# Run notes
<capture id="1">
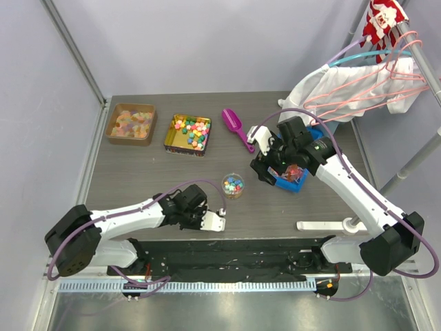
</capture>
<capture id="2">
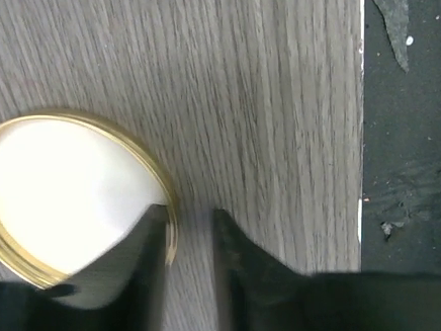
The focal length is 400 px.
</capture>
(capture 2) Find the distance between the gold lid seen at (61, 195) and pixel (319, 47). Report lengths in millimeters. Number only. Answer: 111
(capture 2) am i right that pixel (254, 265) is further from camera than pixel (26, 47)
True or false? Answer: false
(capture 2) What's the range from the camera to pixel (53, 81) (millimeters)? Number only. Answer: 135
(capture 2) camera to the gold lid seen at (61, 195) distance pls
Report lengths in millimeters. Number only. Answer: 156
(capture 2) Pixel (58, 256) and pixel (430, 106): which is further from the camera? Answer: pixel (58, 256)
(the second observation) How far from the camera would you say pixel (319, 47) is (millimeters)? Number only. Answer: 120
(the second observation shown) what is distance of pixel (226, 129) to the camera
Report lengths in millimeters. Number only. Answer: 136
